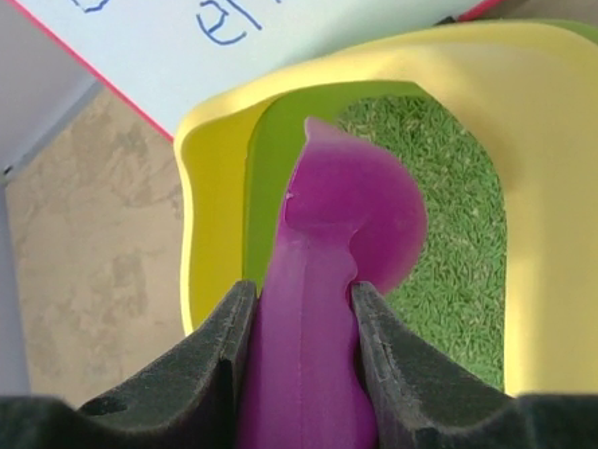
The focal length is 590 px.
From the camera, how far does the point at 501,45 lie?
0.251 meters

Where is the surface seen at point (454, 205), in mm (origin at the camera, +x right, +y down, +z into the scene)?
(106, -13, 396)

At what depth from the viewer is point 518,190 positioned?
219 millimetres

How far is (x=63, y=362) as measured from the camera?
845 mm

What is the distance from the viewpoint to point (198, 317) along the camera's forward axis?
15.20 inches

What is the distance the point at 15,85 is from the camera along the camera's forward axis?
0.760m

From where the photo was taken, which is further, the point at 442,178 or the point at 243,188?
the point at 243,188

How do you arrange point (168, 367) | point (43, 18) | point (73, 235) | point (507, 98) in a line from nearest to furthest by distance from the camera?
point (168, 367), point (507, 98), point (43, 18), point (73, 235)

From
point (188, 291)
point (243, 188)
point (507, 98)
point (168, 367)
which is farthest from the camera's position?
point (243, 188)

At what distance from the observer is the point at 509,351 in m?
0.220

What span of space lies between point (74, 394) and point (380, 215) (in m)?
0.767

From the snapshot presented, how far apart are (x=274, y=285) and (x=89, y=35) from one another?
1.335ft

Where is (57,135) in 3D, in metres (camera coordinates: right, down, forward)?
(-0.351, -0.130, 0.854)

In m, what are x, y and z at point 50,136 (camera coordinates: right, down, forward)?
(-0.368, -0.130, 0.869)

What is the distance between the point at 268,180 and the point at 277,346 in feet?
1.093

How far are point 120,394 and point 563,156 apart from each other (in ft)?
0.651

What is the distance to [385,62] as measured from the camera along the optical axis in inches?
10.27

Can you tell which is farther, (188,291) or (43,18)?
(43,18)

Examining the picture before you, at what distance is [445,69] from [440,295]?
0.700 feet

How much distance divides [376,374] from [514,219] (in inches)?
6.02

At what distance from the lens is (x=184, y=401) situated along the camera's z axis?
0.073 m

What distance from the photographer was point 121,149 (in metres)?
0.724
